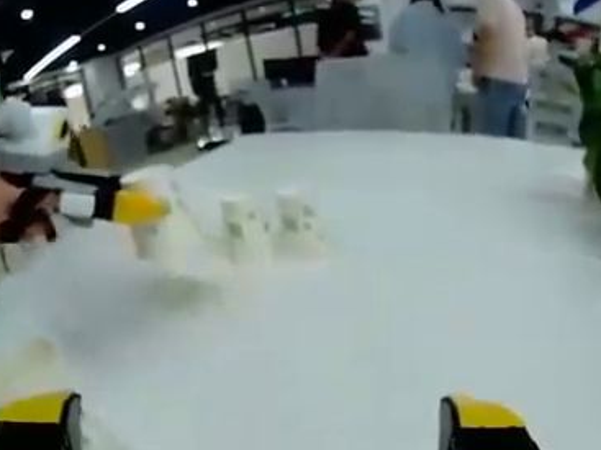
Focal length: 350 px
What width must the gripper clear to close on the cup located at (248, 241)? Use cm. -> ~5.7 cm
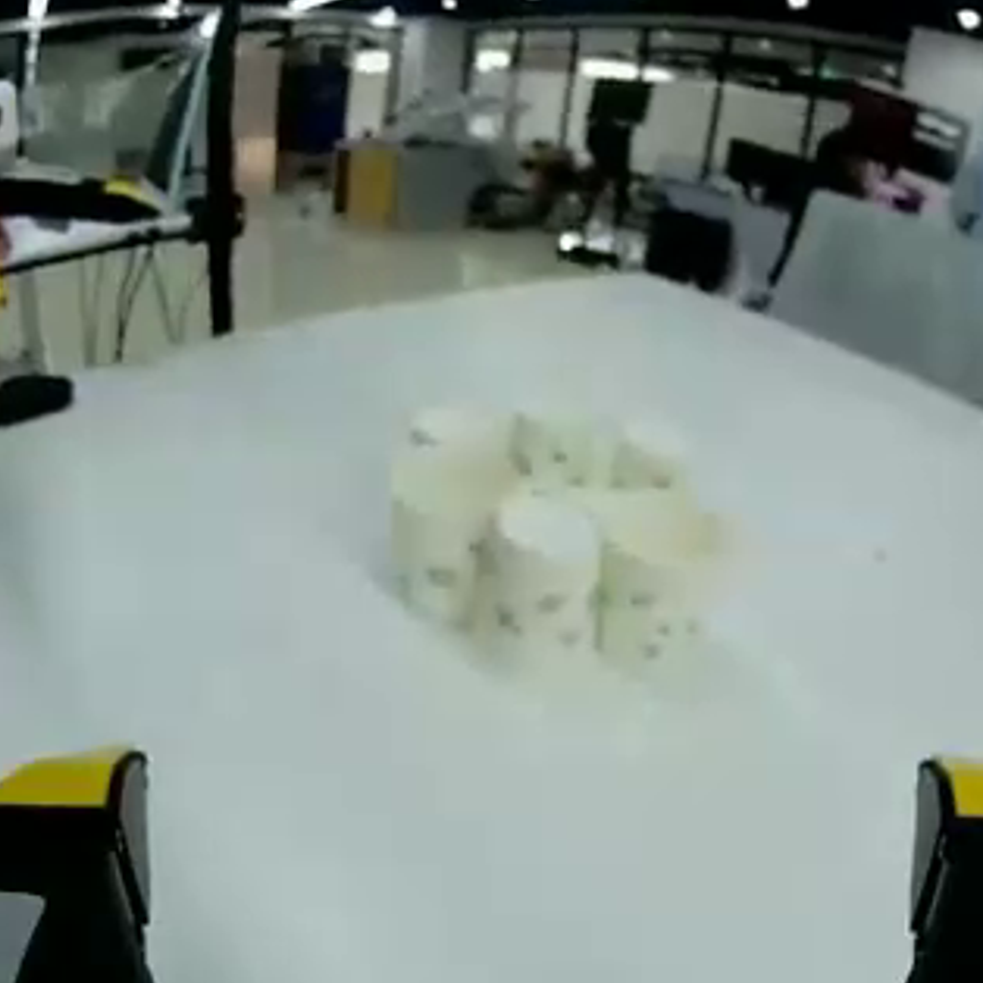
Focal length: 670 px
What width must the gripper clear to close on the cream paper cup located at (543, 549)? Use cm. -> ~5.6 cm
